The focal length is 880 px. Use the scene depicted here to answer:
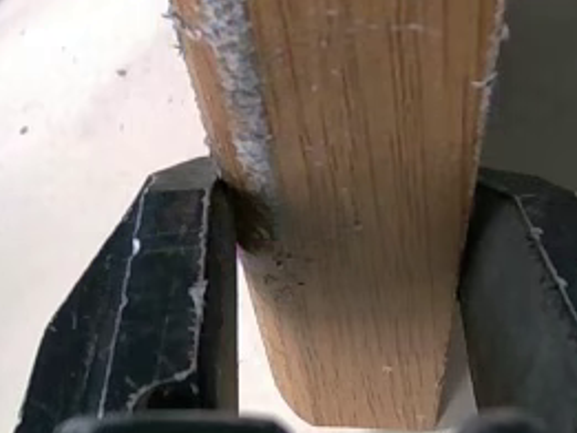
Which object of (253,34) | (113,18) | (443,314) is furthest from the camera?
(113,18)

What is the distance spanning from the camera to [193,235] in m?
0.078

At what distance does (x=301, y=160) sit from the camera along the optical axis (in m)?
0.081

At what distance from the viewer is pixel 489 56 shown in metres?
0.071

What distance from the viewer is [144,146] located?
0.217m

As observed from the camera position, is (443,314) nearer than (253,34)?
No

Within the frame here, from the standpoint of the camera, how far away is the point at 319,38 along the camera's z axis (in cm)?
6.9

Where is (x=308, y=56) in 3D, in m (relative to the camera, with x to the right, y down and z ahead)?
(0.002, -0.013, 0.071)

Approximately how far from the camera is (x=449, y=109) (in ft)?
0.245

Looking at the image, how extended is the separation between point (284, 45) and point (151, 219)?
2.2cm

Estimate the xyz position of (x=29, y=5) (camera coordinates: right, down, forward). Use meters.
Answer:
(-0.090, -0.074, 0.301)

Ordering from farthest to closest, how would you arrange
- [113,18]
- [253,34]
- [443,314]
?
1. [113,18]
2. [443,314]
3. [253,34]

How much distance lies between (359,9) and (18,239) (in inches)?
7.10

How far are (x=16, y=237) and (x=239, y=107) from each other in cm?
16.9

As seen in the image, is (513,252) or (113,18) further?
(113,18)

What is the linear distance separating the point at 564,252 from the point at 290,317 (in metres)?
0.041

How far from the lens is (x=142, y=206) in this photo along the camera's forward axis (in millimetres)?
85

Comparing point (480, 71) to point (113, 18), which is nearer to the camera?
point (480, 71)

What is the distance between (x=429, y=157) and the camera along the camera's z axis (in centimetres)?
8.0

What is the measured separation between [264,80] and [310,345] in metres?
0.052

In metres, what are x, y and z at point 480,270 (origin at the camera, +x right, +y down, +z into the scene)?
(0.022, 0.006, 0.100)

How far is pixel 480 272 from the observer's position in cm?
10.0
